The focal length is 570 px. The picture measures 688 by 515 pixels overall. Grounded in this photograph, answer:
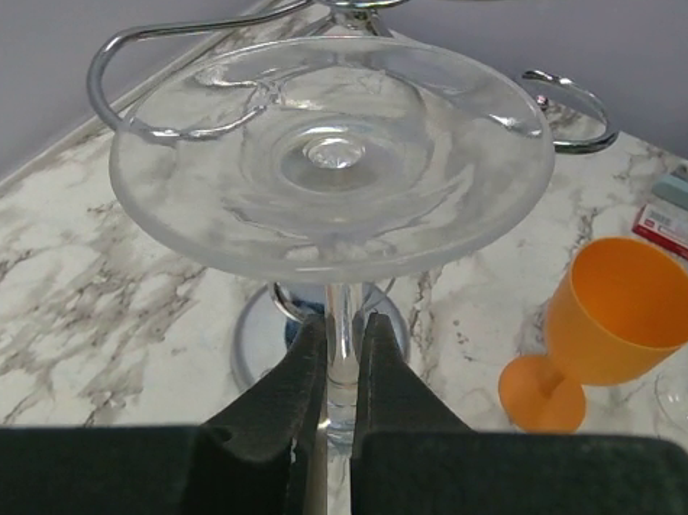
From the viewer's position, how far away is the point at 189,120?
0.159 metres

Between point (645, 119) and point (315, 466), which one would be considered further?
point (645, 119)

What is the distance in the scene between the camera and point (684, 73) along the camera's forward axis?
645mm

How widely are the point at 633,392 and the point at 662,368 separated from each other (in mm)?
42

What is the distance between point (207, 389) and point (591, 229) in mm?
415

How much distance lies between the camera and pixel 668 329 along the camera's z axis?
1.159ft

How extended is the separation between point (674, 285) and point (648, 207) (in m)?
0.282

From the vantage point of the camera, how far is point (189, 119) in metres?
0.159

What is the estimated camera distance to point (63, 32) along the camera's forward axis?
1.851 feet

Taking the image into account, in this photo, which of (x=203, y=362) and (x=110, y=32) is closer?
(x=203, y=362)

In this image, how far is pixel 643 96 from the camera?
689 millimetres

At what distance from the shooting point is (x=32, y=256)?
518 millimetres

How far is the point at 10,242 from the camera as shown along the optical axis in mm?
526

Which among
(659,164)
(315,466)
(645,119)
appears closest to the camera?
(315,466)

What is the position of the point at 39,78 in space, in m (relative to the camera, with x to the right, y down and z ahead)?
(-0.296, -0.174, 0.566)

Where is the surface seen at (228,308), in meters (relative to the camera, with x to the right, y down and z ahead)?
(-0.100, 0.045, 0.500)

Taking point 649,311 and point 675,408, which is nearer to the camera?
point 649,311

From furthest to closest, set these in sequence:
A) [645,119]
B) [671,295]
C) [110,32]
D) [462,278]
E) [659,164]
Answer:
[645,119] → [659,164] → [110,32] → [462,278] → [671,295]

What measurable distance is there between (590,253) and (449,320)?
0.560ft

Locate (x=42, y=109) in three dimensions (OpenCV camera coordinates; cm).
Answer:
(-30.2, -14.9, 58.5)

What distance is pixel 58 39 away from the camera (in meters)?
0.563

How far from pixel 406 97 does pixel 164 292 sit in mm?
388

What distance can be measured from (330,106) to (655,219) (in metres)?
0.538
